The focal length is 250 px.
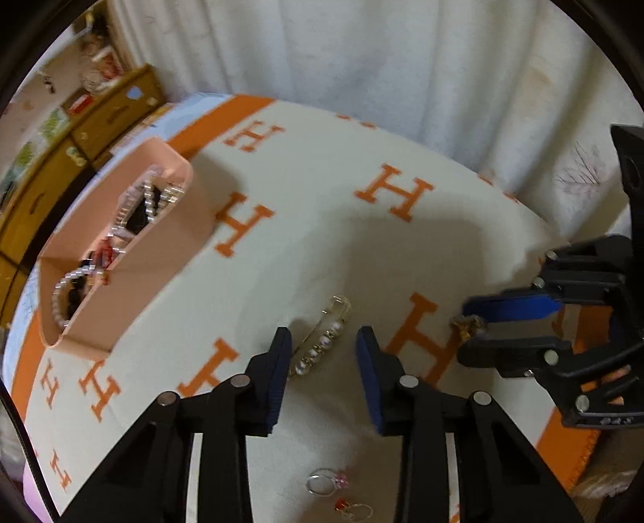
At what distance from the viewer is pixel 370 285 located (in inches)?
5.52

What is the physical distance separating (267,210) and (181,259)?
0.226 feet

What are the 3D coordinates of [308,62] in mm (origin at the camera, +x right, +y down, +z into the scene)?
(-16, -284, 243)

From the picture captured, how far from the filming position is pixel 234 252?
155 millimetres

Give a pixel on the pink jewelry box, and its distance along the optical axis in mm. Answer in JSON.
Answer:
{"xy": [121, 258], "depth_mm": 107}

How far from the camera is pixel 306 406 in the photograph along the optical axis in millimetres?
115

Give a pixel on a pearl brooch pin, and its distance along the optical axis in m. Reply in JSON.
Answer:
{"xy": [322, 338], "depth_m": 0.127}

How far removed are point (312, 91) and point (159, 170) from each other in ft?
0.790

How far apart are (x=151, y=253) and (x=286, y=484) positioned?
153 mm

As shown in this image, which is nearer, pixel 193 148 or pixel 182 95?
pixel 193 148

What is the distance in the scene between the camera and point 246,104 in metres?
0.246

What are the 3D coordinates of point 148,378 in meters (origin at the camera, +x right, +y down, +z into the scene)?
(-0.112, 0.069, 0.122)

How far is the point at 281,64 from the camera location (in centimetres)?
33.2

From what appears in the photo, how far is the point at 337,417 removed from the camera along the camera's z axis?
11.1cm

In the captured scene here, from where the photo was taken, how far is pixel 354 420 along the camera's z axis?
0.360 ft

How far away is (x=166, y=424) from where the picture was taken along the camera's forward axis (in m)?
0.053

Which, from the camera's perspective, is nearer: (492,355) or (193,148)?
(492,355)

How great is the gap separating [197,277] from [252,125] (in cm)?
17.4
